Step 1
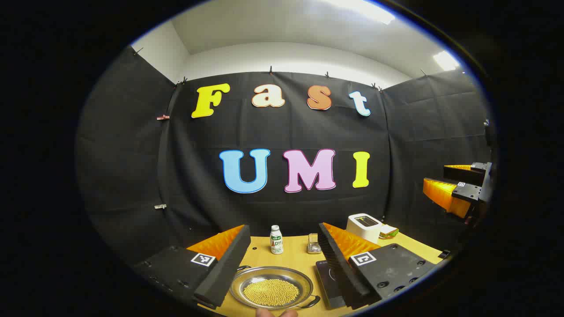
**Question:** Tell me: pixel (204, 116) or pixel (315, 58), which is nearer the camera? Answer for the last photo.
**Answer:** Pixel (204, 116).

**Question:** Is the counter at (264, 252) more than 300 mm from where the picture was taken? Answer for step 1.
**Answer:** Yep.

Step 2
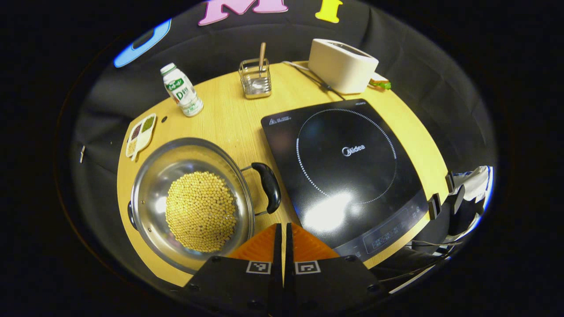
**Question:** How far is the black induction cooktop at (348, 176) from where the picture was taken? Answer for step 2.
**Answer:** ~203 mm.

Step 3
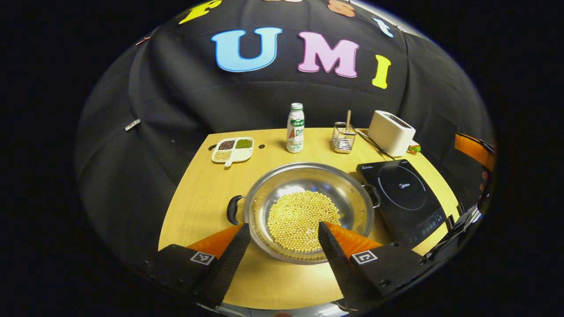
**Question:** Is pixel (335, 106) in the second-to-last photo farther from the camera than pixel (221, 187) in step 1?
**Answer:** Nope.

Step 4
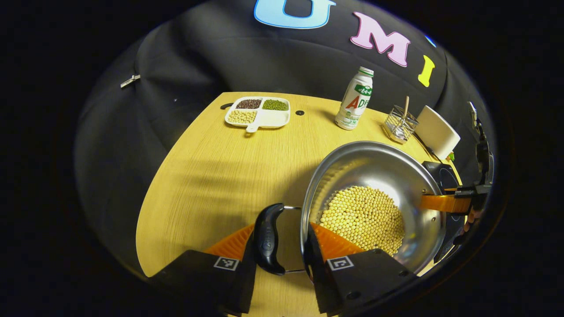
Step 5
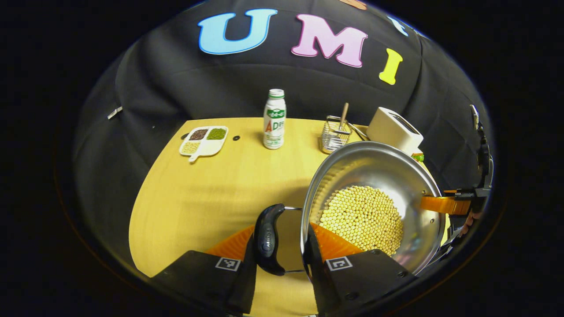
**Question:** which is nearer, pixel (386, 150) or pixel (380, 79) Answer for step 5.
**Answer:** Pixel (386, 150).

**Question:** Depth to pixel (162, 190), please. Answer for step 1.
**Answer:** ~811 mm.

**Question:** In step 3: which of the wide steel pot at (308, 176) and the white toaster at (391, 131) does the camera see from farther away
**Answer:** The white toaster.

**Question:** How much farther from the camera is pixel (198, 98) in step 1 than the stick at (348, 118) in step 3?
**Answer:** 384 mm.

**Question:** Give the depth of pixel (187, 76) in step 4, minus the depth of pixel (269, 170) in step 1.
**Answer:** -532 mm.

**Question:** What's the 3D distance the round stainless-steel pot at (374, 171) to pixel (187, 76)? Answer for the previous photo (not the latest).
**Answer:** ~731 mm.

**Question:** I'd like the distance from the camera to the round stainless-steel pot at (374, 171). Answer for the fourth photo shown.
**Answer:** ~216 mm.

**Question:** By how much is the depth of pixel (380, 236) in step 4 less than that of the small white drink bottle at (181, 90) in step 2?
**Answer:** 83 mm.

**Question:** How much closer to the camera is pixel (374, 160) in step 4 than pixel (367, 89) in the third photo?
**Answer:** 435 mm.

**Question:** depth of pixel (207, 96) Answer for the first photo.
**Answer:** ~918 mm.

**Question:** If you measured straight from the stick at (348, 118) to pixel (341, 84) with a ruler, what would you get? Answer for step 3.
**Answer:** ~291 mm.

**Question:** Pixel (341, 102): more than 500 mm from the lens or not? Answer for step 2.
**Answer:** Nope.

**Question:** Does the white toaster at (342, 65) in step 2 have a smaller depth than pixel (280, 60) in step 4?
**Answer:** Yep.

